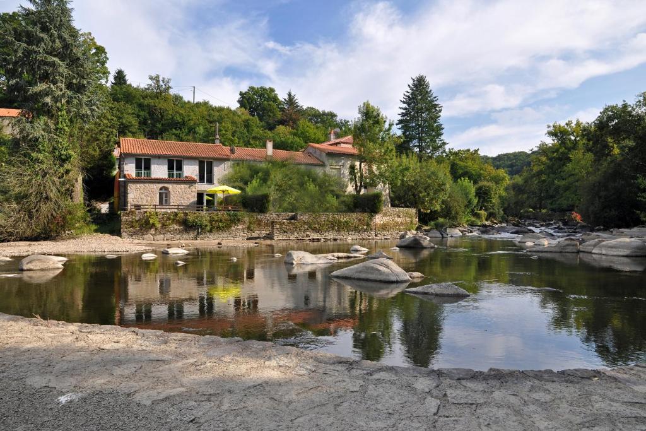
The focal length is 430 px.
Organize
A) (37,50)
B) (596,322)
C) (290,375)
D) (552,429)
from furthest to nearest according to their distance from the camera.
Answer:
(37,50) > (596,322) > (290,375) > (552,429)

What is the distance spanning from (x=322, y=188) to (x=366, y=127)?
26.2 ft

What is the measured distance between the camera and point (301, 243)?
3147cm

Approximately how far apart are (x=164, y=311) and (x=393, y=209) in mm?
34196

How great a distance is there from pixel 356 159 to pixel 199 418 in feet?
139

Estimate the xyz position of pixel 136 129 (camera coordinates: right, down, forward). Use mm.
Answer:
(-22839, -10512, 52156)

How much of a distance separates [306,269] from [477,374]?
11597mm

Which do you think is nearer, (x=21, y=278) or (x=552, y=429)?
(x=552, y=429)

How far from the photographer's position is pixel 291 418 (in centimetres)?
395

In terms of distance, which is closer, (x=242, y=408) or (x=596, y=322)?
(x=242, y=408)

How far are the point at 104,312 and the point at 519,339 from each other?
854cm

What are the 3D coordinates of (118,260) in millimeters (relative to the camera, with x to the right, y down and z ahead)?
(-9213, 2022, 19219)

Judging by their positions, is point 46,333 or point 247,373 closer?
point 247,373

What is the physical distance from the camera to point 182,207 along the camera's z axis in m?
34.7

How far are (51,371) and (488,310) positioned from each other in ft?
28.7

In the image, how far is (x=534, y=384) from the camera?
508 centimetres

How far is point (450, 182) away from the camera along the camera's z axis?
49625 millimetres

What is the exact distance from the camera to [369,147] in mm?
42781

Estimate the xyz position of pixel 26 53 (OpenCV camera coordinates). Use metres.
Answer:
(-18.71, -10.24, 26.89)

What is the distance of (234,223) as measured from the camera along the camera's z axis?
107 ft

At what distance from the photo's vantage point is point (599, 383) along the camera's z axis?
511cm

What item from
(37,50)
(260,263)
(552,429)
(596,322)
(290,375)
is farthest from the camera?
(37,50)

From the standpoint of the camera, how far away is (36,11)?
27562mm
